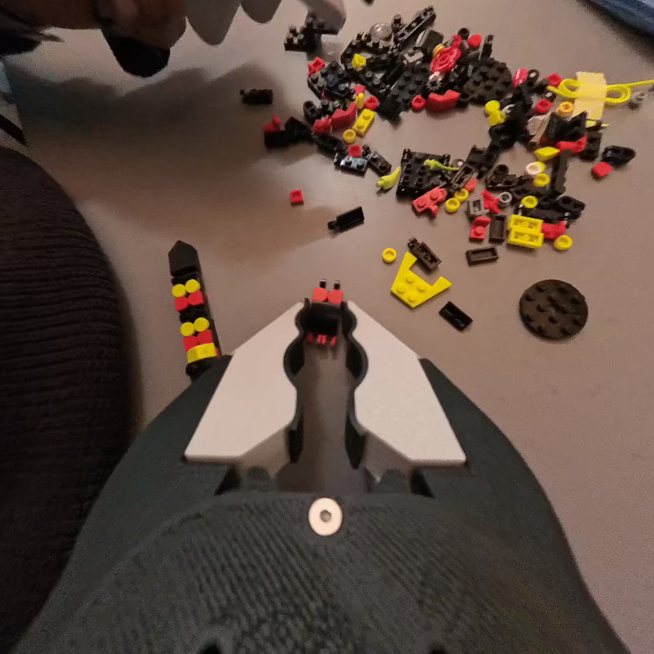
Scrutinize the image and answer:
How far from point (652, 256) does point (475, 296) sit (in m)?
0.096

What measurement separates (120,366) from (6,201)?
0.364 feet

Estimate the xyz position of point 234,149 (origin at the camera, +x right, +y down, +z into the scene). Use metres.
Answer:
(-0.064, -0.122, 0.188)

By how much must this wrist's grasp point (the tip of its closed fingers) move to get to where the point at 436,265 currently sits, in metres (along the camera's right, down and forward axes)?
(0.061, -0.020, 0.002)

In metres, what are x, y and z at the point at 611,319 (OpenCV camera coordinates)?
(0.150, -0.004, 0.145)

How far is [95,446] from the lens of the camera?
5.56 inches

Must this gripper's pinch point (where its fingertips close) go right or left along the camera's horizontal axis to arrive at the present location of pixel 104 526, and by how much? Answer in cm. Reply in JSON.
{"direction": "left", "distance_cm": 4.2}

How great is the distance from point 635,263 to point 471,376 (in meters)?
0.109

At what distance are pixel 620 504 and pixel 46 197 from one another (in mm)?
355

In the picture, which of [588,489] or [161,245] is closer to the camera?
[588,489]

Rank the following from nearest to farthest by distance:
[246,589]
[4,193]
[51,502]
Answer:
[246,589] → [51,502] → [4,193]

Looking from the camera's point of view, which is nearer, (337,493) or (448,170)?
(337,493)

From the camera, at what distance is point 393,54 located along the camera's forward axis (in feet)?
0.606

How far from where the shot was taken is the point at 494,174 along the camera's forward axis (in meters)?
0.166

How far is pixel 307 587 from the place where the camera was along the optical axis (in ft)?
0.137

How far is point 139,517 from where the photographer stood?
53mm

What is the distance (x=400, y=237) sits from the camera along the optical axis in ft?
0.543

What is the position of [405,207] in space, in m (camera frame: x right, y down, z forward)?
(0.048, -0.074, 0.169)

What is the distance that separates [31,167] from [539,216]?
0.322 metres

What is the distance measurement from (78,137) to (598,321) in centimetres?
35.8

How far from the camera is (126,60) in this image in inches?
7.04

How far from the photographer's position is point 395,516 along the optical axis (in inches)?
1.96

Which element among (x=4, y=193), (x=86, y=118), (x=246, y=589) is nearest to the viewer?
(x=246, y=589)

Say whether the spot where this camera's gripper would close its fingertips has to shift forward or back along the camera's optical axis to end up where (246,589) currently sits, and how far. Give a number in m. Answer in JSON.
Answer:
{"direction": "back", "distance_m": 0.111}

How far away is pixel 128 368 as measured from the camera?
0.540 ft

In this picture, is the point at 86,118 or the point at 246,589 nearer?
the point at 246,589

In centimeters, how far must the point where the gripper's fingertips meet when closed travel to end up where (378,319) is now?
3.2
